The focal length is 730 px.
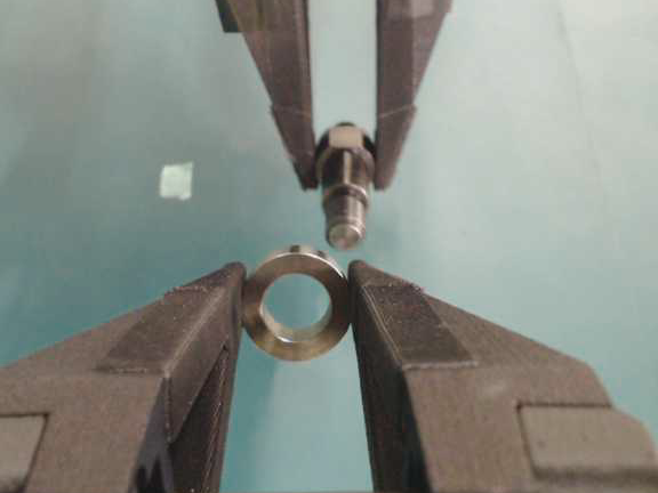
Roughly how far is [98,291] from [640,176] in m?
0.24

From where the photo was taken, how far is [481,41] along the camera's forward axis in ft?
1.16

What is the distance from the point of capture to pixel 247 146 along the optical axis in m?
0.30

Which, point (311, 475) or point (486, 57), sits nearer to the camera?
point (311, 475)

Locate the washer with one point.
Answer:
(297, 302)

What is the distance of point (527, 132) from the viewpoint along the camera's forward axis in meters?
0.33

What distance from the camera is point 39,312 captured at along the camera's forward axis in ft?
0.84

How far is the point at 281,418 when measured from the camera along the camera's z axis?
0.849ft

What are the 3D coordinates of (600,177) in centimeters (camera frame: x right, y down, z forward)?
(11.9, -3.0, 32.1)

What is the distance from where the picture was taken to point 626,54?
36.5cm

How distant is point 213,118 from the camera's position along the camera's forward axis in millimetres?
307

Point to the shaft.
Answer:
(347, 193)

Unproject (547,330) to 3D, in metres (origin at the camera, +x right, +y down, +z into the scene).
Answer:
(0.085, 0.033, 0.284)

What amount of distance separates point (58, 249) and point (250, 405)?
0.09m

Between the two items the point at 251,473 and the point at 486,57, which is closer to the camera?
the point at 251,473

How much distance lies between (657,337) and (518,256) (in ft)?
0.20

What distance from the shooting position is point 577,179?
31.9 centimetres

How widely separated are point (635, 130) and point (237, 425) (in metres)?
0.23

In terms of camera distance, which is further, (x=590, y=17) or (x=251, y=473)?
(x=590, y=17)
